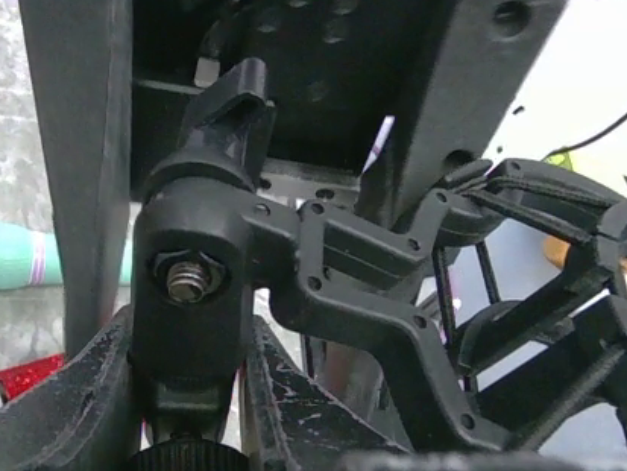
camera to the spot at pixel (444,139) distance pls
In cm, please.
Approx. 15.1 cm

How far is the spot at pixel (424,131) to the spot at pixel (208,44), in cm?
Approx. 5.7 cm

how far the spot at pixel (17,414) from the spot at pixel (381,198)
In cm, please.
Approx. 10.3 cm

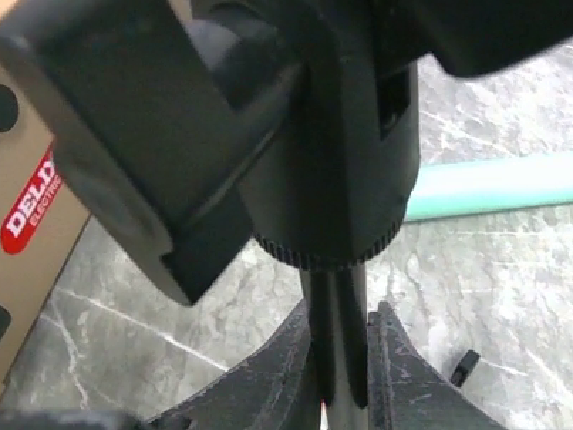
camera to the spot at pixel (20,402) distance pls
In cm, please.
Approx. 36.8 cm

How far is the spot at pixel (154,255) to the spot at pixel (357,298), in cm?
Approx. 4.9 cm

how far the spot at pixel (441,211) from the spot at pixel (20,402)
In cm, please.
Approx. 27.3 cm

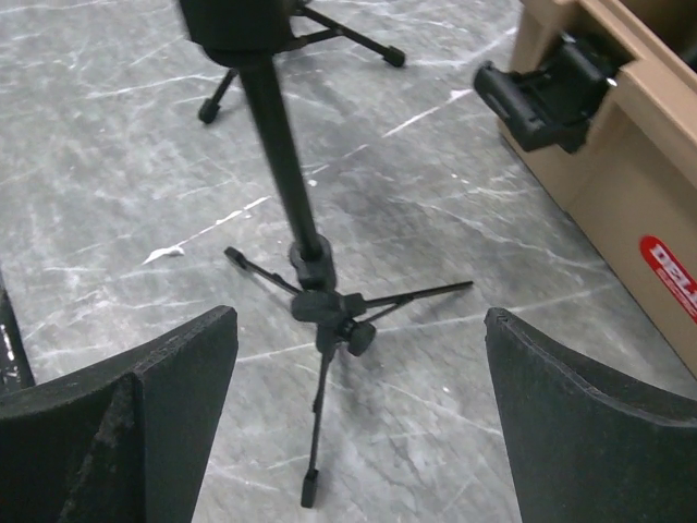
camera to the spot at pixel (0,114) distance pls
In cm, please.
Approx. 46.6 cm

How far is the spot at pixel (95,189) to the spot at pixel (231,146), in cm?
Approx. 12.3 cm

how far the spot at pixel (510,241) from the spot at pixel (0,114)
In cm, please.
Approx. 48.7 cm

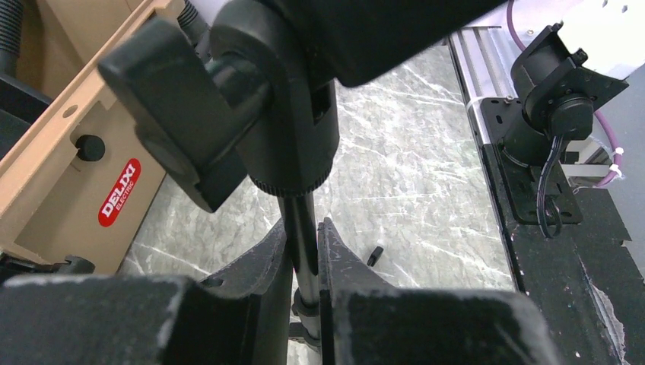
camera to the spot at pixel (298,85) distance pls
In cm, please.
Approx. 6.6 cm

How far is the spot at pixel (298,85) to the spot at pixel (106,262), in cm?
Approx. 35.0 cm

how far the spot at pixel (603,292) from the spot at pixel (426,150)
In cm, please.
Approx. 23.3 cm

